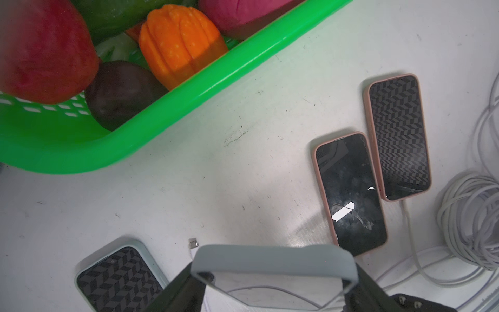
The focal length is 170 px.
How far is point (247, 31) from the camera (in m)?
0.144
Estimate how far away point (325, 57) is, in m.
0.224
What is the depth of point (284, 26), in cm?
12.3
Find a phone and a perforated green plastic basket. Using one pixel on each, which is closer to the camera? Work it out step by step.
Phone: pixel (340, 158), depth ≈ 22.3 cm
Perforated green plastic basket: pixel (52, 138), depth ≈ 11.6 cm
Comparison: 11.6 < 22.3
Answer: perforated green plastic basket
